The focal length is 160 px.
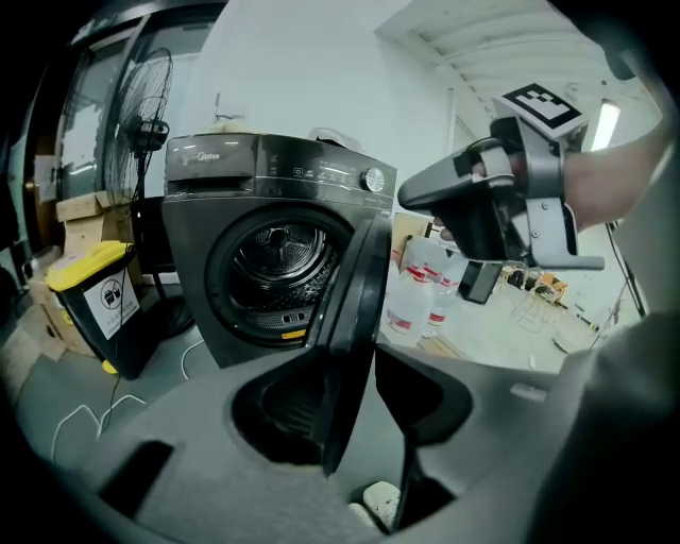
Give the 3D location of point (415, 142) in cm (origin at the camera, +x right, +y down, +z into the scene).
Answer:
(68.1, -118.6, 119.3)

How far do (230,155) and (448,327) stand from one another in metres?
2.071

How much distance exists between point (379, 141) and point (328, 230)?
45.96 inches

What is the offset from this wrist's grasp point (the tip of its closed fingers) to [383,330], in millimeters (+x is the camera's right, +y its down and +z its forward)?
(243, 335, 846)

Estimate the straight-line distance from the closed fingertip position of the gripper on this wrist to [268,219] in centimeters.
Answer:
32.9

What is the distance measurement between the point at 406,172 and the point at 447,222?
4.932 feet

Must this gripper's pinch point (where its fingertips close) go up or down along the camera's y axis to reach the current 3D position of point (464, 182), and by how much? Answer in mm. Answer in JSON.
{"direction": "up", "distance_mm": 123}

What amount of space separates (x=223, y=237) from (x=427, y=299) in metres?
0.926

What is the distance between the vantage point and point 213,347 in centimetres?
37.9

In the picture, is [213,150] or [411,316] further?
[411,316]

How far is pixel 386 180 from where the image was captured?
1.390 feet

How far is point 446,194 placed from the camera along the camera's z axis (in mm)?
120

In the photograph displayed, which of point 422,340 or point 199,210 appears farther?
point 422,340

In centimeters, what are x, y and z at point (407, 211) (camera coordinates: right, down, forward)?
(63.9, -57.2, 148.1)

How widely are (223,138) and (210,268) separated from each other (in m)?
0.285

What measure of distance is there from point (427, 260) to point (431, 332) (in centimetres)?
62.9

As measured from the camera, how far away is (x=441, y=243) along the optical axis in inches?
50.00

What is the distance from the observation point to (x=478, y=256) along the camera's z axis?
137 millimetres

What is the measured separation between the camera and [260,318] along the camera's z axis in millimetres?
476

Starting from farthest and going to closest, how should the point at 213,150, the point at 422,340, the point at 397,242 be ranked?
the point at 397,242 → the point at 422,340 → the point at 213,150

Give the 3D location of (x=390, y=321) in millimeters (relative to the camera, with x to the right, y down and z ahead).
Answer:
(285, 313, 917)

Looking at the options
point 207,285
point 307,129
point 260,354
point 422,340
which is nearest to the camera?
point 207,285

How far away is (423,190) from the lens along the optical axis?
131mm

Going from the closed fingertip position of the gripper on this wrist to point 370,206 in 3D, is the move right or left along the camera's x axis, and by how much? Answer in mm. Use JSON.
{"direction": "right", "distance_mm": 68}

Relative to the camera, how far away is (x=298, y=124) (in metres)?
0.793

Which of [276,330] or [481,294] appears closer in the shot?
[276,330]

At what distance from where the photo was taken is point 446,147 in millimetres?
1350
